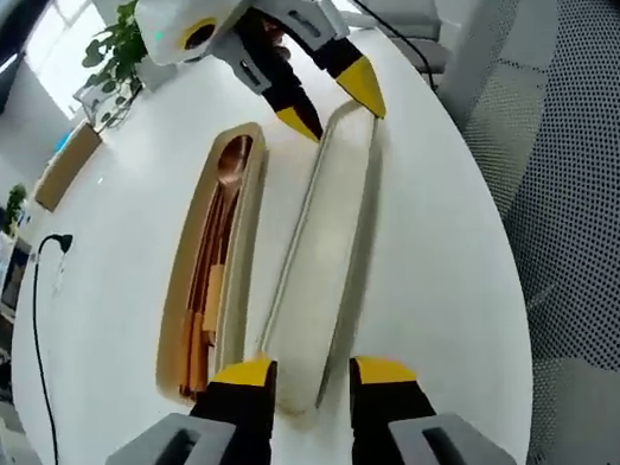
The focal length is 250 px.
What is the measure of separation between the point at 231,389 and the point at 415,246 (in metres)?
0.128

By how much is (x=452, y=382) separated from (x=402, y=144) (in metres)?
0.180

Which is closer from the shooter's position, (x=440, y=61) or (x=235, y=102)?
(x=235, y=102)

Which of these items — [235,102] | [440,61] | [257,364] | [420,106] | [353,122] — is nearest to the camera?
[257,364]

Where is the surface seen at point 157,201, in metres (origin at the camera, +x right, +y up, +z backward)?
(-0.176, 0.038, -0.248)

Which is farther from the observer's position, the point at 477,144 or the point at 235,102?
the point at 235,102

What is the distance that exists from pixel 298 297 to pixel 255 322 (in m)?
0.036

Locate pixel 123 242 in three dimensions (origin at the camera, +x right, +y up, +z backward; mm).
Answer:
(-219, -9, -235)

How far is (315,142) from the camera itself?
0.215m

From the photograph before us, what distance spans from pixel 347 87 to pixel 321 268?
0.119 m

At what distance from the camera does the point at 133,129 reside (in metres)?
0.446

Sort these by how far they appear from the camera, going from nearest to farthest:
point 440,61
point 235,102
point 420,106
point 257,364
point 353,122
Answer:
1. point 257,364
2. point 353,122
3. point 420,106
4. point 235,102
5. point 440,61

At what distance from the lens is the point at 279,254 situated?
16.9 centimetres

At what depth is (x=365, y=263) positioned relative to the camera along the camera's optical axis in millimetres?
150

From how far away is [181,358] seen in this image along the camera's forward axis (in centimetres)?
13.6

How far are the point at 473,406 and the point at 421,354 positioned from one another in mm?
47

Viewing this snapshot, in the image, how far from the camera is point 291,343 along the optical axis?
0.407 ft

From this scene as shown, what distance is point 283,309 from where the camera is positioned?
0.140 m

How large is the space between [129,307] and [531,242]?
0.345 metres

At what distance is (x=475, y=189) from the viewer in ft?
0.505

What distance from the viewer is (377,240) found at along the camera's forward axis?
0.156 meters

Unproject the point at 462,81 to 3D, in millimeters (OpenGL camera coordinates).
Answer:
(153, 157, -186)

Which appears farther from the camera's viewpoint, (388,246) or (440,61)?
(440,61)
